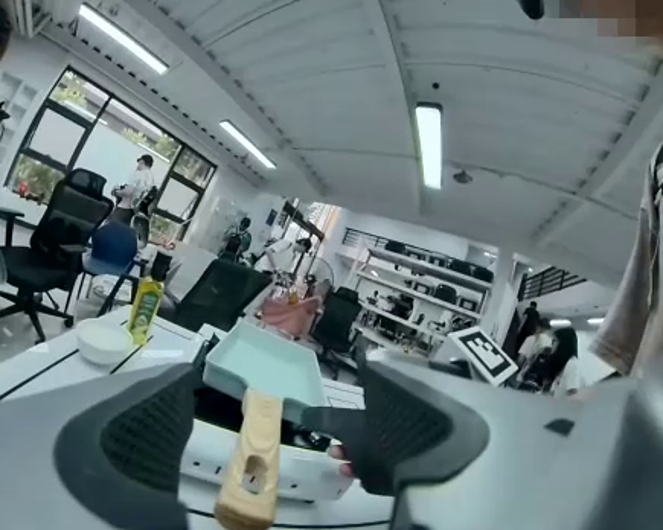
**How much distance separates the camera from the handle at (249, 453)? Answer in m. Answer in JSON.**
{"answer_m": 0.10}

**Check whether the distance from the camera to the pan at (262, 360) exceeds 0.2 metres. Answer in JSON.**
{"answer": true}

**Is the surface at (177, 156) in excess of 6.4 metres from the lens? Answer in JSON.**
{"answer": false}

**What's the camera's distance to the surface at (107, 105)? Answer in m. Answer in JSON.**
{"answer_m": 1.97}

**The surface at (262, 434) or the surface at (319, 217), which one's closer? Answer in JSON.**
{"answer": "surface at (262, 434)"}

